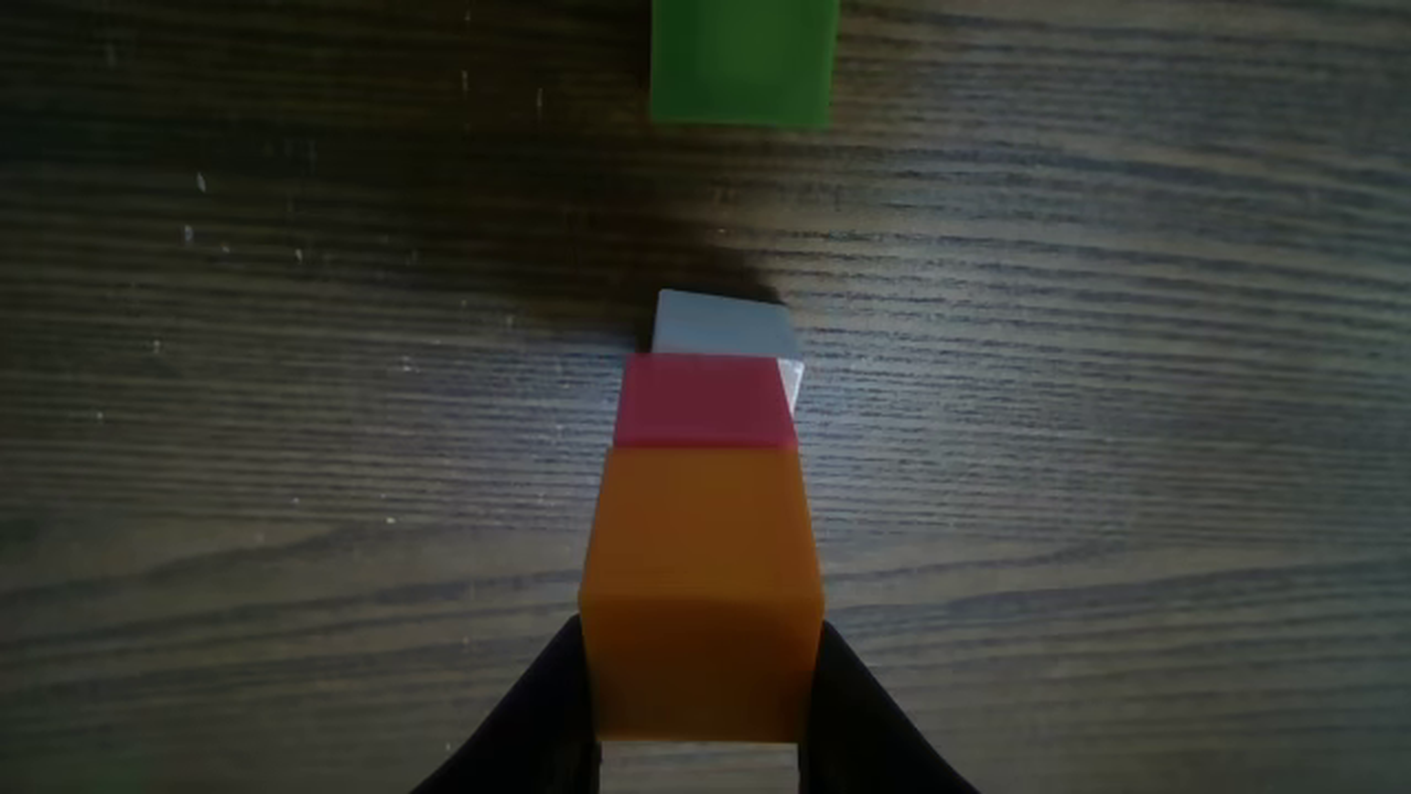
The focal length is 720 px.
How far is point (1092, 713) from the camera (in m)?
0.204
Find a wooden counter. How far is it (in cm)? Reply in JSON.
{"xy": [1147, 442], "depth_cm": 16.1}
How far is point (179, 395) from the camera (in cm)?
15.1
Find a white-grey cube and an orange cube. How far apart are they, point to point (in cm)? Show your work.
White-grey cube: at (724, 327), depth ≈ 13.4 cm
Orange cube: at (704, 585), depth ≈ 7.7 cm
Offset across the image ≈ 3.4 cm
Depth offset = 13.4 - 7.7 = 5.7 cm
Distance = √(offset across the image² + depth offset²) = √(3.4² + 5.7²) = 6.6 cm
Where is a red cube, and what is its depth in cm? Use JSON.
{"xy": [706, 406], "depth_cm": 10.3}
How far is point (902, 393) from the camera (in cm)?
15.4
